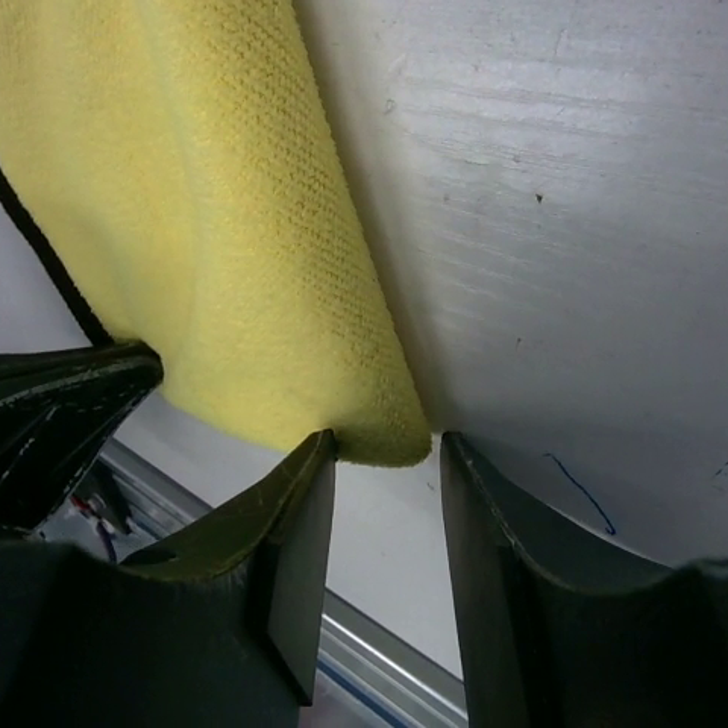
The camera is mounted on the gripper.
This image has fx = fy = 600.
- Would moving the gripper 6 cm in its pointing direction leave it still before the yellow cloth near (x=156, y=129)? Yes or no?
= No
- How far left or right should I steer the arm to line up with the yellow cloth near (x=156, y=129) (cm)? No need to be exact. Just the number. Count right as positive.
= -5
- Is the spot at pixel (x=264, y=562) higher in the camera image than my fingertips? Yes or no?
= No
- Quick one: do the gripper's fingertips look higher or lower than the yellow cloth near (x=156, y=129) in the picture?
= Lower
